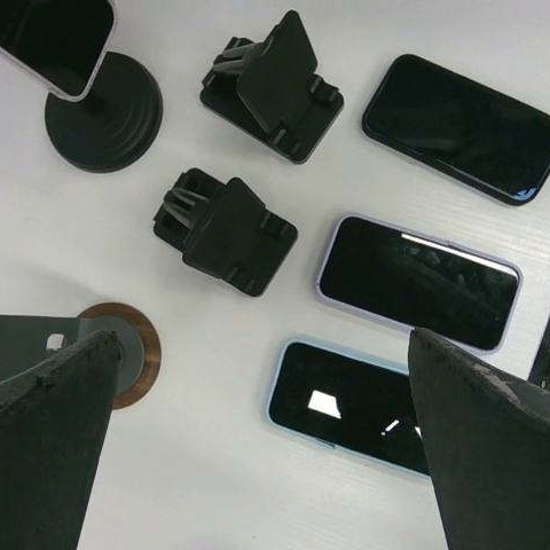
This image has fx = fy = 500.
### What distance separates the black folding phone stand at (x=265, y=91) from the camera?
around 35.6 cm

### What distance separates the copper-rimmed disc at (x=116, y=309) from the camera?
around 43.9 cm

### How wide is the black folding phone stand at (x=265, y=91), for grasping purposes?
around 10.6 cm

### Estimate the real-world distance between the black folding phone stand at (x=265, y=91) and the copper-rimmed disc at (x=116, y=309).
around 22.6 cm

